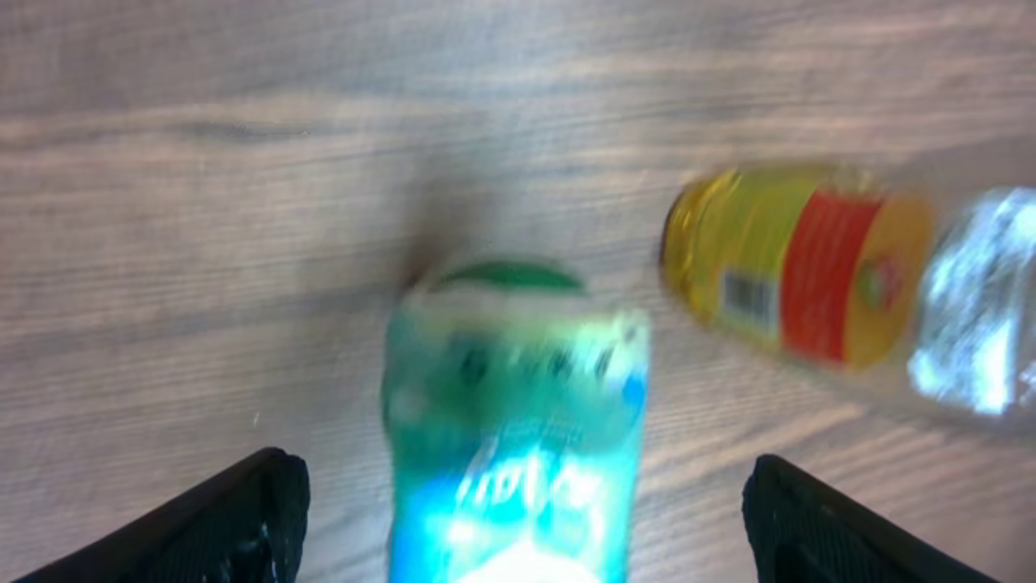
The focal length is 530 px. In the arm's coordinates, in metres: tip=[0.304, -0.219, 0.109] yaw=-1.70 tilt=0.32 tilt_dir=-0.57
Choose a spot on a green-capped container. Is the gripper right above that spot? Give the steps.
Green-capped container: pixel (517, 425)
Going straight down, the gripper lands at: (514, 478)
Gap right in the image ≈ 0.001 m
Gap up in the image ≈ 0.009 m
Image right, in the arm's axes = (cos(yaw), sin(yaw)) = (cos(-1.70), sin(-1.70)) = (-0.129, -0.992)
Image up, in the arm's axes = (-sin(yaw), cos(yaw)) = (0.992, -0.129)
Move = gap right × image right + gap up × image up = 0.001 × (-0.129, -0.992) + 0.009 × (0.992, -0.129) = (0.009, -0.002) m
Goal = tip + move = (0.304, -0.219) + (0.009, -0.002) = (0.313, -0.221) m
Distance to move = √(0.009² + (-0.002)²) = 0.009 m
Lined up (within 0.02 m)? 0.009 < 0.02, so yes
